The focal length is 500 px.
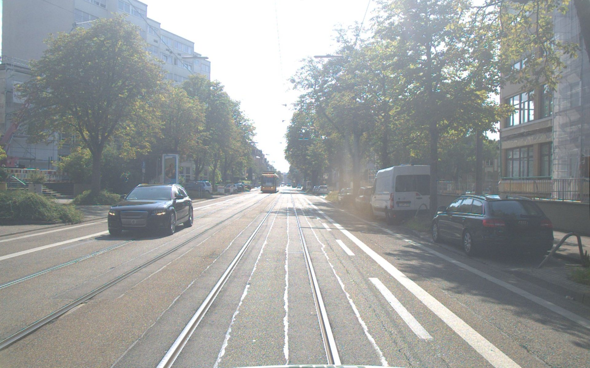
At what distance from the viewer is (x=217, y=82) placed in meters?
61.9

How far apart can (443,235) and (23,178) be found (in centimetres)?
3895

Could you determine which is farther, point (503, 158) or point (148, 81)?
point (503, 158)

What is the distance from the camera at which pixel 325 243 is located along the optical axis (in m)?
12.9

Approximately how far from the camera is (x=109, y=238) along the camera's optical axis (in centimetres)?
1369

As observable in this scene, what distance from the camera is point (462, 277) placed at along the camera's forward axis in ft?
28.3

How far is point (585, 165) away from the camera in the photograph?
102ft

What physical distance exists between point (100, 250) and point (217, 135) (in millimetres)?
48704

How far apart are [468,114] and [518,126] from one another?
81.6 ft

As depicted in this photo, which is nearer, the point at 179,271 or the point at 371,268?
the point at 179,271

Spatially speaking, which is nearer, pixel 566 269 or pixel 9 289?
pixel 9 289

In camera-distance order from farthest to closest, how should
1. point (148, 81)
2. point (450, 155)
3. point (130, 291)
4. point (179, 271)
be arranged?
point (450, 155)
point (148, 81)
point (179, 271)
point (130, 291)

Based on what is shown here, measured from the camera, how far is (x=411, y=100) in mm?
18050

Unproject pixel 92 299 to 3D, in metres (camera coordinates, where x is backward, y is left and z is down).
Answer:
(-6.36, 2.66, 1.45)

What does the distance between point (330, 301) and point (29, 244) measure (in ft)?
29.0

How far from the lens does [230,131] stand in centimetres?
6366

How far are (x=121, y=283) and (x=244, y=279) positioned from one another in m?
1.85

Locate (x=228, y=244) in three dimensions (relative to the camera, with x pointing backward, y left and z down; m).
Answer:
(-12.20, 1.76, 1.49)

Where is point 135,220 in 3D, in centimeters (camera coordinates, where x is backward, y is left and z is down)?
(-1450, 479, 109)

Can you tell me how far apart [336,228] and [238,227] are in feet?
11.1

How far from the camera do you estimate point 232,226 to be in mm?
17696

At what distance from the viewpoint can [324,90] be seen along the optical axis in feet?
129

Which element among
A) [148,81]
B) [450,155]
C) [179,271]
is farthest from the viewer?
[450,155]
